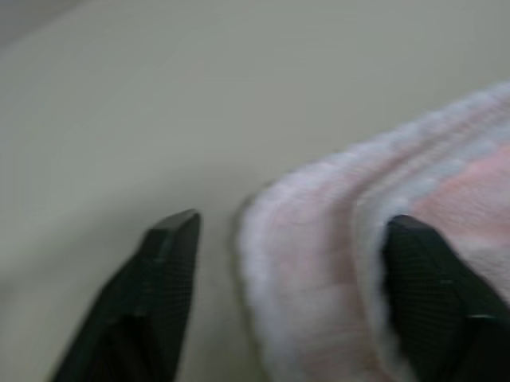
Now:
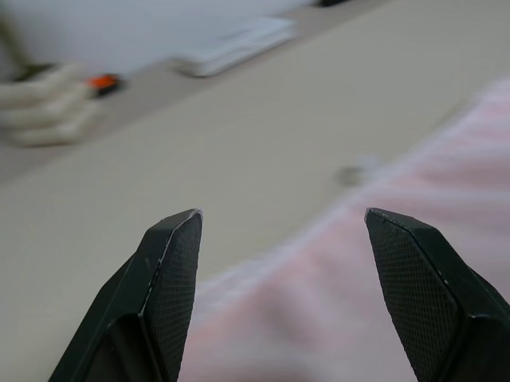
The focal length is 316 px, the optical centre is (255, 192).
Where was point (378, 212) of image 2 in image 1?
on the gripper
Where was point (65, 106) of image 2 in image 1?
out of view
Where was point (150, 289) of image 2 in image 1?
on the gripper
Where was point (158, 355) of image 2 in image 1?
on the gripper
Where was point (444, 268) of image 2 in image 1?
on the gripper
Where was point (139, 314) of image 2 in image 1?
on the gripper
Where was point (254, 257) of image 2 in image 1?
[415, 107]
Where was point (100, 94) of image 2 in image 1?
out of view
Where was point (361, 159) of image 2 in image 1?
out of view
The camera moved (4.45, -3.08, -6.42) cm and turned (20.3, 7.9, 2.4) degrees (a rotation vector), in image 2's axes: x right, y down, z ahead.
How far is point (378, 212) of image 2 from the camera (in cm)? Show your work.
Same point in image 1: it moves with the camera, so can't triangulate
Estimated depth ≈ 9.8 cm
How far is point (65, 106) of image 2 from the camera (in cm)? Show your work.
Same point in image 1: out of view, so can't triangulate
Estimated depth ≈ 37.6 cm
